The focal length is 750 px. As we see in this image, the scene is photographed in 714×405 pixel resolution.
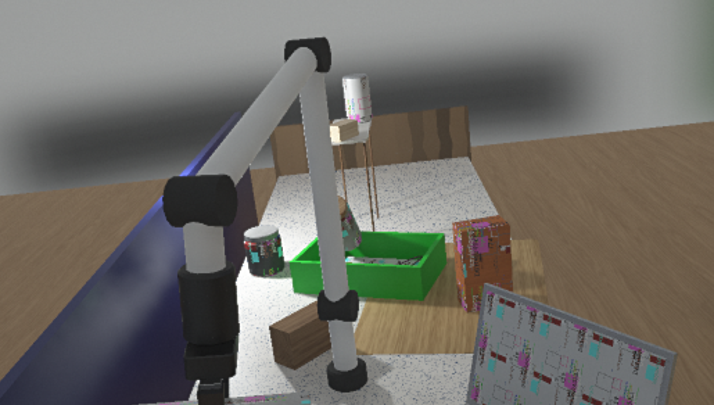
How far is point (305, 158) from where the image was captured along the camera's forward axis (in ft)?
8.67

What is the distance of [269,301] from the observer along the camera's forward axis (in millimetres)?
1650

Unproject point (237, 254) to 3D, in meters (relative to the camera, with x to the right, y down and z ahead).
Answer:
(-0.369, 0.161, 2.323)

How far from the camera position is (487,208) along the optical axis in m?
2.08

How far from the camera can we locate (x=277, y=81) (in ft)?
3.25

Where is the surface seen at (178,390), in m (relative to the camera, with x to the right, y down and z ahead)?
(-0.377, 0.396, 1.580)

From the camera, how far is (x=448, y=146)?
8.607 feet

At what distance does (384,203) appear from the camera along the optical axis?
7.326 ft

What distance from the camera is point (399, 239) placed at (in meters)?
1.76

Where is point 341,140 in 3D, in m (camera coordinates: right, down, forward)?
(-0.037, -0.146, 1.787)

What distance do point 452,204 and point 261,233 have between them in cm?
62.8

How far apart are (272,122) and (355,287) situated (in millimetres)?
764

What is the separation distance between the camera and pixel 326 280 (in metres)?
1.22

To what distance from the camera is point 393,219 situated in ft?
6.83
